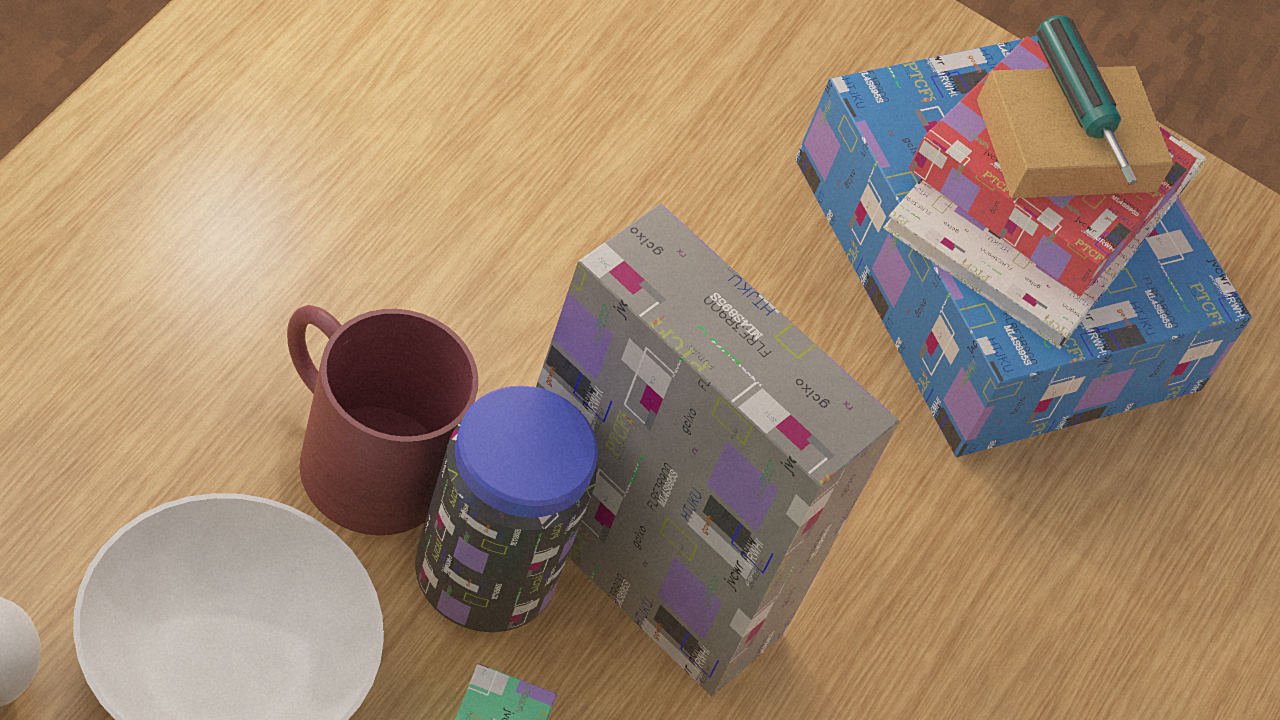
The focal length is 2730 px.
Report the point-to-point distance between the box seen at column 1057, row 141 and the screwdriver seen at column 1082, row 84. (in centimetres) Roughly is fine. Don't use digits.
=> Three centimetres
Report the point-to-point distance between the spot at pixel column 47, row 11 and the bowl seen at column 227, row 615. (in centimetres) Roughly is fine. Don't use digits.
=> One hundred thirty-three centimetres
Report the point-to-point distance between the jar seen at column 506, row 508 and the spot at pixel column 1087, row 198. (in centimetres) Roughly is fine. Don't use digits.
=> Forty-one centimetres
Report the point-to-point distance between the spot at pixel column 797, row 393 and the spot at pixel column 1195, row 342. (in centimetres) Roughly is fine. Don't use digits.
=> Thirty-six centimetres
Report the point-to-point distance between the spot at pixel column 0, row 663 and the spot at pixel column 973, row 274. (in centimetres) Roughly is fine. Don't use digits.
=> Fifty-seven centimetres
